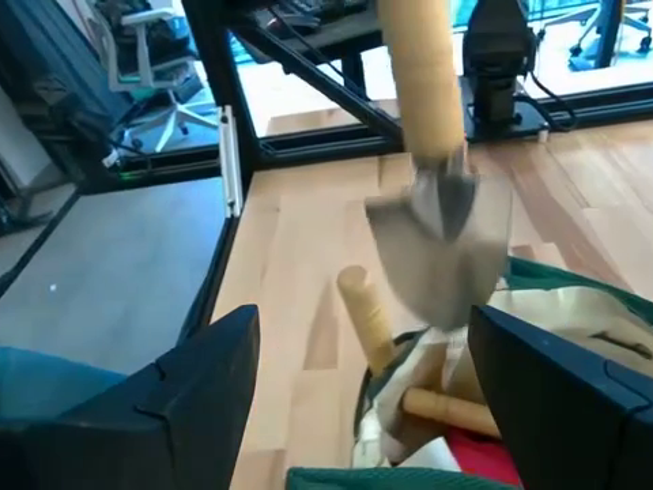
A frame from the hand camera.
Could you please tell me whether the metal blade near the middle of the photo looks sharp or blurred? Blurred, apparently by motion
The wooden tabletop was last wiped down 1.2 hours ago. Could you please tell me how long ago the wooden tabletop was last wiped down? 1.2 hours ago
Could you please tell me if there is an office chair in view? Yes, there is an office chair in view.
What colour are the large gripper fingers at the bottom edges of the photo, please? Black
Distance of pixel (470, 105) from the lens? 24.8 in
